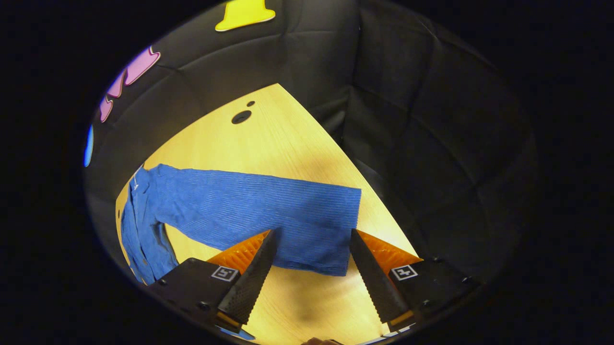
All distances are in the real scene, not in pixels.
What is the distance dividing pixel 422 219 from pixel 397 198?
0.140m

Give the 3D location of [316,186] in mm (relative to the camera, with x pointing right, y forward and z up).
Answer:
(10, 181, -14)

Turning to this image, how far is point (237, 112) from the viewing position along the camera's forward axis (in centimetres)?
31.6

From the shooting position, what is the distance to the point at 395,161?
47.4cm

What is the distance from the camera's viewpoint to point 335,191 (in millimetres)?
174

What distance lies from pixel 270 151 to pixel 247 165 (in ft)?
0.137

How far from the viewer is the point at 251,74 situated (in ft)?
1.032

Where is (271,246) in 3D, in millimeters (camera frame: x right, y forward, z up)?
(-34, 123, -72)

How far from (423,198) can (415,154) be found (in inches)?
6.78

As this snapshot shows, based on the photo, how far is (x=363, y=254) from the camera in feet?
0.323

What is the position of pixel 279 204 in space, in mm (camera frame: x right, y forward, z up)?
(-34, 179, -38)

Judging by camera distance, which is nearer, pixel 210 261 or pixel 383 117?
pixel 210 261

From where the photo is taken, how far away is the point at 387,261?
3.06 inches

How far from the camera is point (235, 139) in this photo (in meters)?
0.256

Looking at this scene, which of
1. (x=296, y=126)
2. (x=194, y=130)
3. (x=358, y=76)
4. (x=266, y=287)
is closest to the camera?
(x=266, y=287)

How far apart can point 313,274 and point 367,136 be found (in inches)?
21.60

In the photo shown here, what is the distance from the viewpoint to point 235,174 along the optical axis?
0.684 ft

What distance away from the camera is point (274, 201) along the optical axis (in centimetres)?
18.2

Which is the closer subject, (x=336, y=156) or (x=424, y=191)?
(x=336, y=156)

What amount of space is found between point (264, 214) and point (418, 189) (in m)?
0.485

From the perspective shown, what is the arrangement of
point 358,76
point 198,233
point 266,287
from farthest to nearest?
point 358,76, point 198,233, point 266,287

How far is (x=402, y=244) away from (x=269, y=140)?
9.84 inches

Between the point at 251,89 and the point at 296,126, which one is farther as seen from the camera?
the point at 251,89
